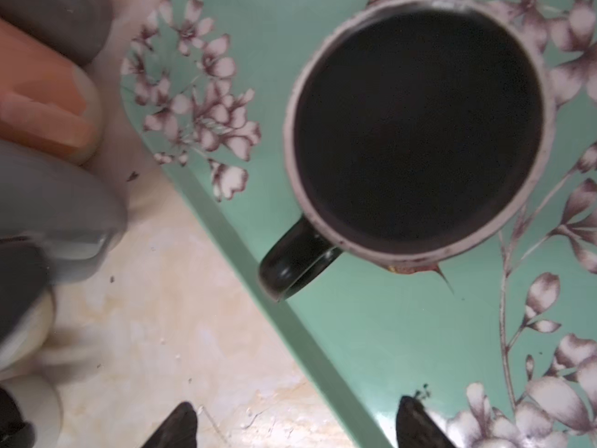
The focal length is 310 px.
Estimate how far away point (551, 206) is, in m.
0.17
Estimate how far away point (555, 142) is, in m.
0.17
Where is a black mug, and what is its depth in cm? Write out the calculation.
Pixel: (415, 134)
Edge pixels: (283, 132), (540, 175)
Size in the image = √((540 - 283)² + (175 - 132)²) = 261 px
Actual size ≈ 7.9 cm
Distance = focal length × actual size / size in the image = 310 × 7.9 / 261 = 9.4 cm
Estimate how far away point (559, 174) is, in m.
0.16
